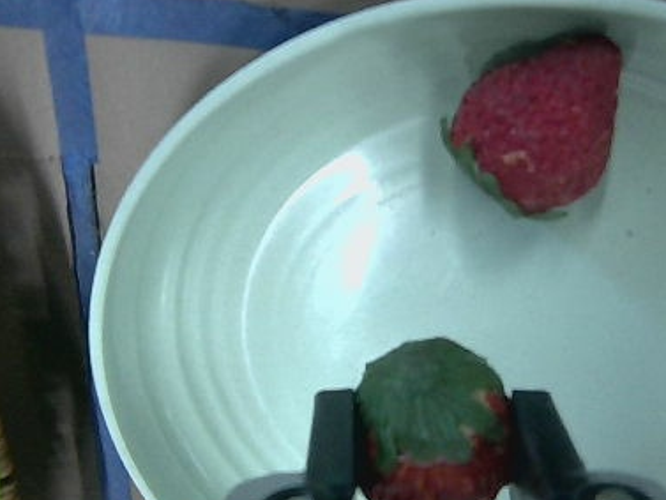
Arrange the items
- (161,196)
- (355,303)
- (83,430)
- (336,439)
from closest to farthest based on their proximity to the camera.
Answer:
(336,439) < (161,196) < (355,303) < (83,430)

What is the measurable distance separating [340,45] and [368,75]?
0.036ft

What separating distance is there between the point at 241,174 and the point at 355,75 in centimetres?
3.6

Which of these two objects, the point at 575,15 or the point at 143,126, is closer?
the point at 575,15

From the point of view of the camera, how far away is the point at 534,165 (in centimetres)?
14.8

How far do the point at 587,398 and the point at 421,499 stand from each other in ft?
0.26

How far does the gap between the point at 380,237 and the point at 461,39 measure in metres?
0.06

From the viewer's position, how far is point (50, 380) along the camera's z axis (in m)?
0.25

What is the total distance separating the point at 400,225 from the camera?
190 millimetres

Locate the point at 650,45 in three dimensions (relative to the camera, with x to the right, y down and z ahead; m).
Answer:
(0.058, -0.037, 0.146)

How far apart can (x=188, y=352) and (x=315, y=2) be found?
0.09 m

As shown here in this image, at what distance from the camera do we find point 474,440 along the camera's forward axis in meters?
0.14

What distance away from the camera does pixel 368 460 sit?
0.15 meters

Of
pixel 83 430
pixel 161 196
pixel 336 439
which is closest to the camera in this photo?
pixel 336 439

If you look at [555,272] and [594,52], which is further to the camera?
[555,272]

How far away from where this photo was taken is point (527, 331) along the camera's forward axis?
0.20 metres

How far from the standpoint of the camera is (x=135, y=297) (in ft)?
0.64

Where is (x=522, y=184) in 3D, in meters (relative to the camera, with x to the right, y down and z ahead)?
(0.035, -0.012, 0.151)

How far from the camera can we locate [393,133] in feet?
0.57

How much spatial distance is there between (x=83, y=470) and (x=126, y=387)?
71 mm

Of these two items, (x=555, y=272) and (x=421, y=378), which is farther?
(x=555, y=272)

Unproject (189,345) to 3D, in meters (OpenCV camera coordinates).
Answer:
(-0.036, 0.024, 0.210)

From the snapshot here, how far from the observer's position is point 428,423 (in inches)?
5.64
